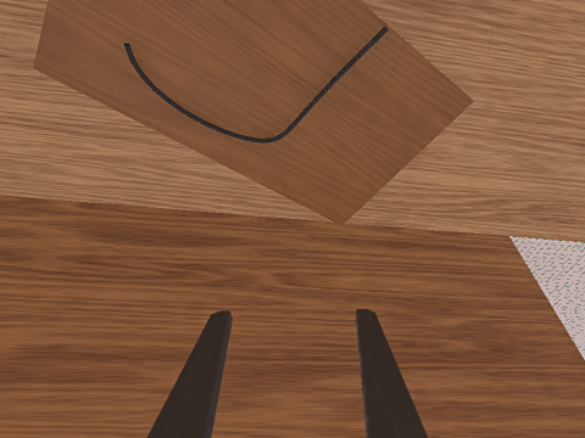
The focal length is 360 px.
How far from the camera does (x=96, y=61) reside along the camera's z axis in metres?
0.339

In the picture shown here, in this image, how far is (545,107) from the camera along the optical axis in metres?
0.368

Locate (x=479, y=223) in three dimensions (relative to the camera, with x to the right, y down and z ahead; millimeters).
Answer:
(257, 6, 484)

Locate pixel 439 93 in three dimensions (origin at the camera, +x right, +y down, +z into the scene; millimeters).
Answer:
(147, -126, 356)

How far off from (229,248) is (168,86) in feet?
1.826

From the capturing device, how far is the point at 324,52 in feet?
1.086

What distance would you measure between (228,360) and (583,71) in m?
0.664

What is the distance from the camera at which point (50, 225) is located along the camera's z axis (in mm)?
867

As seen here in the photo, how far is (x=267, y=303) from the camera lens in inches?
30.52

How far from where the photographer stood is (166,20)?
1.033 ft

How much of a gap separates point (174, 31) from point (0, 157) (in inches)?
9.91

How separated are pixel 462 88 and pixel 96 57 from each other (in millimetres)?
345

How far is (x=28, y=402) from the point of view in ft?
1.966

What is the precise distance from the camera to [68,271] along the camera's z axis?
2.565 ft

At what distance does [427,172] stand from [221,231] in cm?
59.7

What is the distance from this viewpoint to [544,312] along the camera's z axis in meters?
0.837

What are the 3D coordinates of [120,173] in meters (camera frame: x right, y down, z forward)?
(-0.195, -0.052, 0.428)
